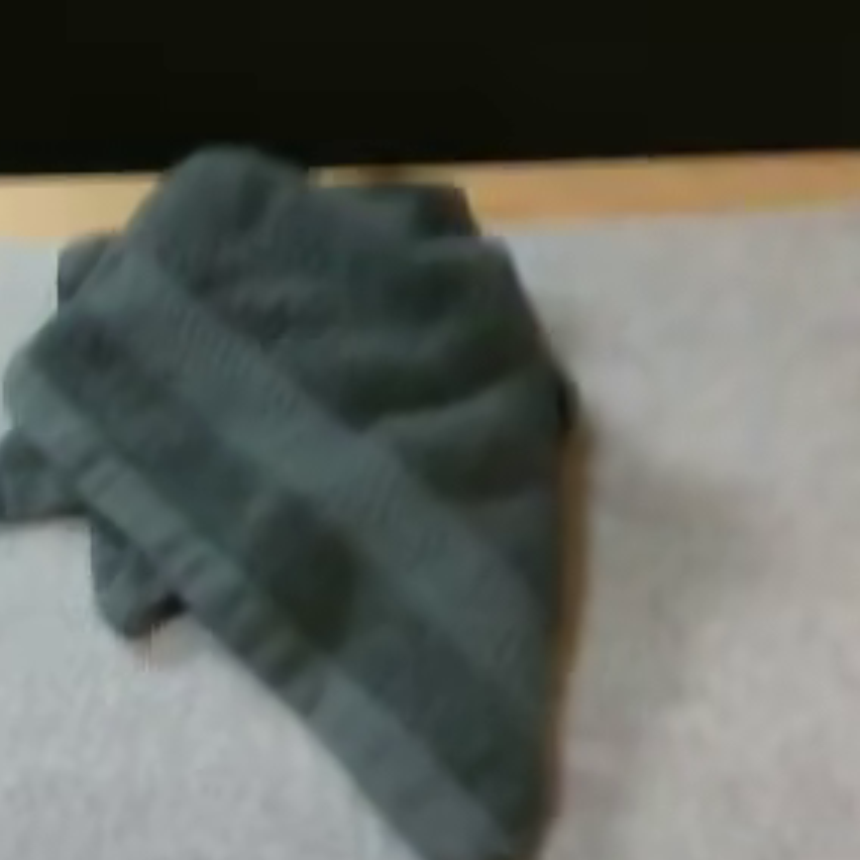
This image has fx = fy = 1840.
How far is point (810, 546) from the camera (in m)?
0.62
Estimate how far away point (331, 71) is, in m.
1.14
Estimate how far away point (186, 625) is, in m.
0.61
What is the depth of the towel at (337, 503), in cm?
63.0
